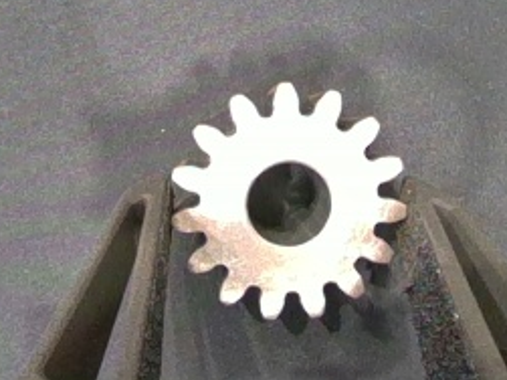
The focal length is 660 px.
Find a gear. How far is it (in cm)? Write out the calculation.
Pixel: (289, 138)
Endpoints: (283, 83), (293, 291)
Size in the image = √((293 − 283)² + (291 − 83)²) = 208 px
Physical size ≈ 3.9 cm
Distance = focal length × physical size ÷ size in the image = 660 × 3.9 ÷ 208 = 12.4 cm
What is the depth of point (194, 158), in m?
0.140
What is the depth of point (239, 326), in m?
0.146
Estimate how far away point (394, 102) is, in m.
0.141
